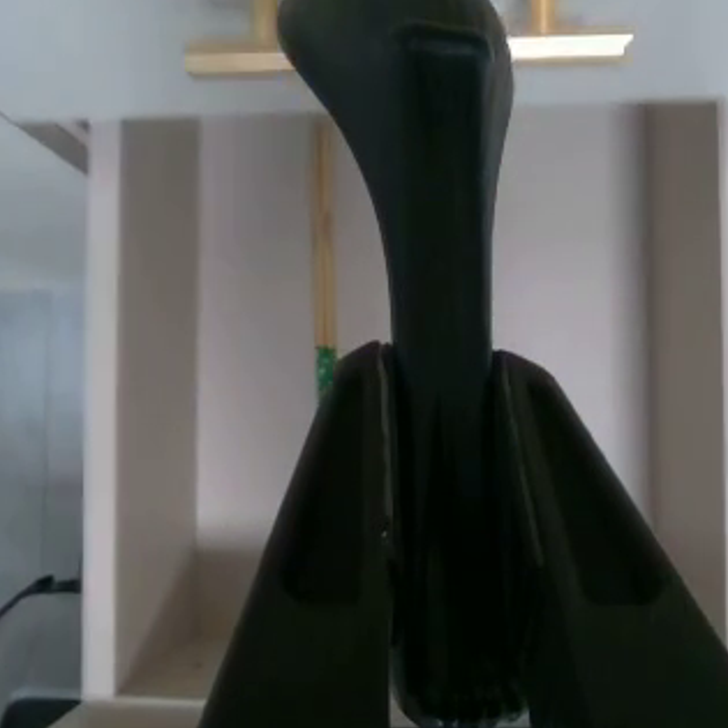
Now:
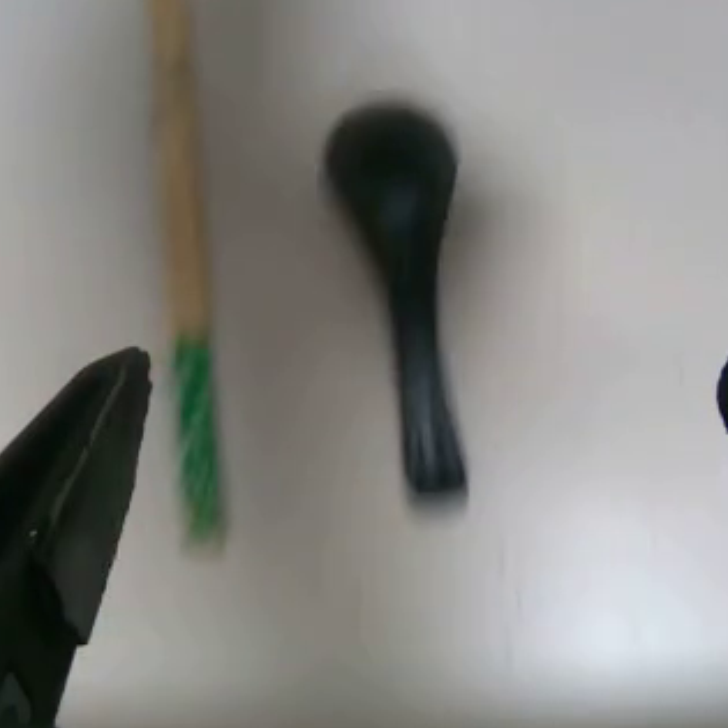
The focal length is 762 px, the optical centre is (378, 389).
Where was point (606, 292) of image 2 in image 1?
[538, 326]
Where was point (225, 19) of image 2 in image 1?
[355, 183]
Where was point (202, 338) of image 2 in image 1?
[338, 340]
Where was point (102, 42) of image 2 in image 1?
[295, 193]
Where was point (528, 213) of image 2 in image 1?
[501, 285]
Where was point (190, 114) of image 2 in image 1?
[336, 229]
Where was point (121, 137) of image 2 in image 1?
[302, 240]
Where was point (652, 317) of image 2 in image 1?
[561, 340]
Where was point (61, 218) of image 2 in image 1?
[271, 279]
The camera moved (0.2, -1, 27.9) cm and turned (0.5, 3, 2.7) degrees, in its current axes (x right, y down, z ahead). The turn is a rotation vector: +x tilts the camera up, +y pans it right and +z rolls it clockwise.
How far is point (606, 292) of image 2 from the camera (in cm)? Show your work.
Same point in image 1: (538, 326)
Lens distortion: small
With the camera's turn undone = (538, 326) rotated by (-0.5, -3, -2.7) degrees = (494, 327)
Shift in x = 494 - 606 = -112 px
Pixels from centre = 494 - 378 = 116 px
Depth = (focal length * move right - pixels from centre * move ahead) / shift = (762 * 0.2 - 116 * 27.9) / (-112) = (152.4 - 3236.4) / (-112) = -3084 / (-112) = 27.5 cm
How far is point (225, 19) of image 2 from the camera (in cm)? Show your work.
Same point in image 1: (355, 183)
Lens distortion: small
With the camera's turn undone = (355, 183) rotated by (-0.5, -3, -2.7) degrees = (306, 192)
Shift in y = 192 - 19 = 173 px
Pixels from centre = 192 - 389 = -197 px
Depth = (focal length * move down - pixels from centre * move ahead) / shift = (762 * (-1) - (-197) * 27.9) / 173 = (-762 - (-5496.3)) / 173 = 4734.3 / 173 = 27.4 cm
